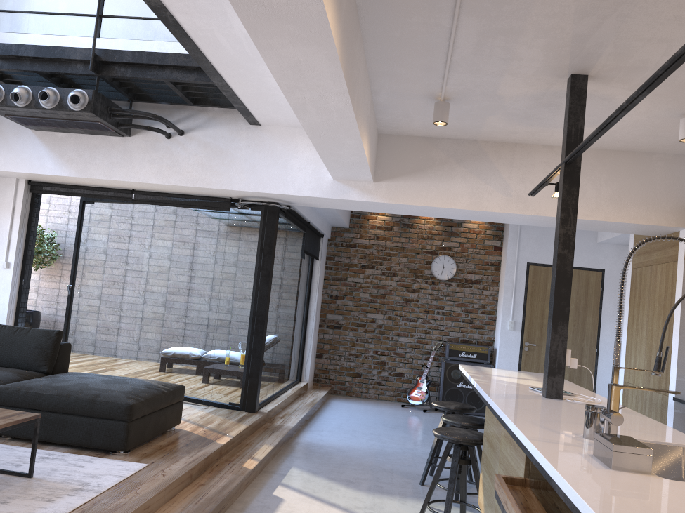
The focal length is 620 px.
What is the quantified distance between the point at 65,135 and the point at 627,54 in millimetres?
4813

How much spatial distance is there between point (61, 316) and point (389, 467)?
252 inches

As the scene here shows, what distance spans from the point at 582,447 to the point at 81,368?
597 centimetres

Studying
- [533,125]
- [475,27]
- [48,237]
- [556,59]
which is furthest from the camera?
[48,237]

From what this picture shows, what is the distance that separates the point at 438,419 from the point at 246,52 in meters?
5.42

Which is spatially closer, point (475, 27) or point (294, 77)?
point (294, 77)

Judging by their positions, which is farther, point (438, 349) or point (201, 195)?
point (438, 349)

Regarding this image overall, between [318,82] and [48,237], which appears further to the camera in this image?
[48,237]

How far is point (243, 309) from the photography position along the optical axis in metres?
6.15

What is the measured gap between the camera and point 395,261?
9022mm

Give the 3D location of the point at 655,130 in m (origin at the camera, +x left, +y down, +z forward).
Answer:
(-2.35, -0.95, 4.70)

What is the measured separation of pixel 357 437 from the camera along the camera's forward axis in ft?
20.6

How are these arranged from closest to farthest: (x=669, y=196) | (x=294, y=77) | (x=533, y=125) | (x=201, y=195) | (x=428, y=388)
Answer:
1. (x=294, y=77)
2. (x=533, y=125)
3. (x=669, y=196)
4. (x=201, y=195)
5. (x=428, y=388)

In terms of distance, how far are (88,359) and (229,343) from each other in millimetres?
1825

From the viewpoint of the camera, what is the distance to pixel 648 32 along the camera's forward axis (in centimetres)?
318

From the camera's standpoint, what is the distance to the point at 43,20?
5158 mm

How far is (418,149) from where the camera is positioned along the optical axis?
5493 millimetres

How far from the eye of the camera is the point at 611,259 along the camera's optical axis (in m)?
8.26

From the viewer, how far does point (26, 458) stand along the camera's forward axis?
3.76m

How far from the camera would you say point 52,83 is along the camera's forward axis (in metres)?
5.69

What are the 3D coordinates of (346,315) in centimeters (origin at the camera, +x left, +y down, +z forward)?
(-6, 86, 903)

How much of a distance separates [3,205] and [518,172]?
5.03m

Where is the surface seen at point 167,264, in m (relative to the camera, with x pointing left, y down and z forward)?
(1.85, 0.08, 6.57)
